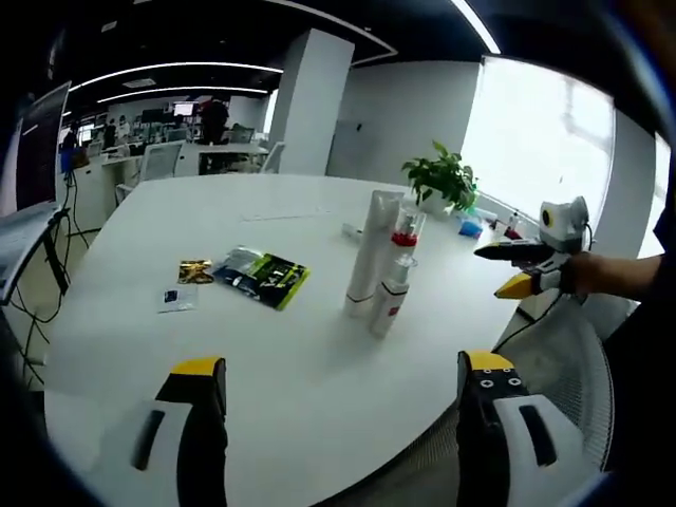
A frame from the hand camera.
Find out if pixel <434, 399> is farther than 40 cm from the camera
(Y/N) N.
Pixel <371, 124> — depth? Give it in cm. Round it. 310 cm, roughly.
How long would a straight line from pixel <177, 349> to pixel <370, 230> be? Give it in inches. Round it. Approximately 11 in.
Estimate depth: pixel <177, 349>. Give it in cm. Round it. Roughly 20 cm.
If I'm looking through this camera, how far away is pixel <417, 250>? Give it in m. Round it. Roughly 0.60 m from the viewpoint.
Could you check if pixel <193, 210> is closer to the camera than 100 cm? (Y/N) Y.
